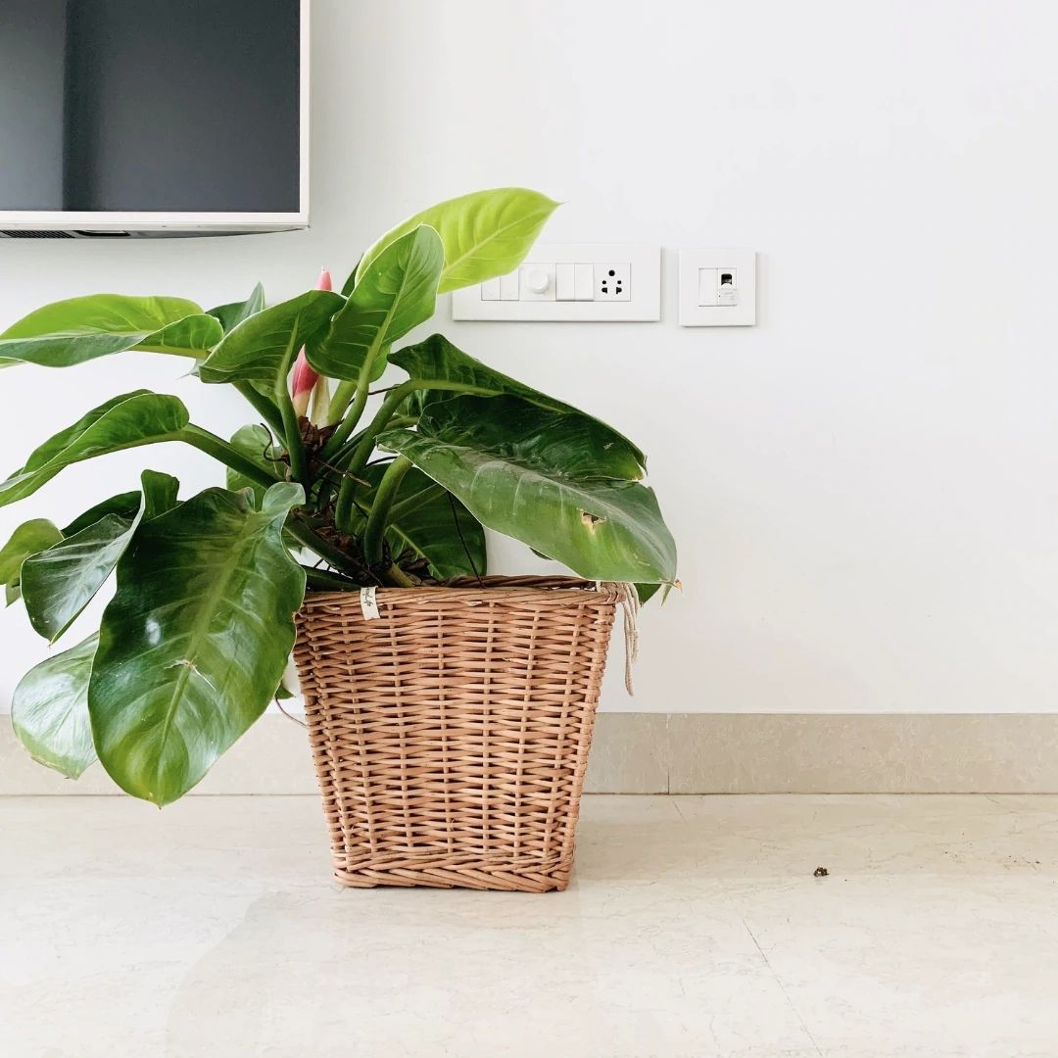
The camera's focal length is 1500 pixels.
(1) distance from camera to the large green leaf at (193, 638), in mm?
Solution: roughly 1235 millimetres
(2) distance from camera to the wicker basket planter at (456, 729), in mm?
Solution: roughly 1377 millimetres
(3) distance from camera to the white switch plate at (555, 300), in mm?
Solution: roughly 1755 millimetres
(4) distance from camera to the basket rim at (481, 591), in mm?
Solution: roughly 1362 millimetres
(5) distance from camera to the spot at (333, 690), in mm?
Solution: roughly 1383 millimetres
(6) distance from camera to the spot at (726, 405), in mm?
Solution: roughly 1770 millimetres
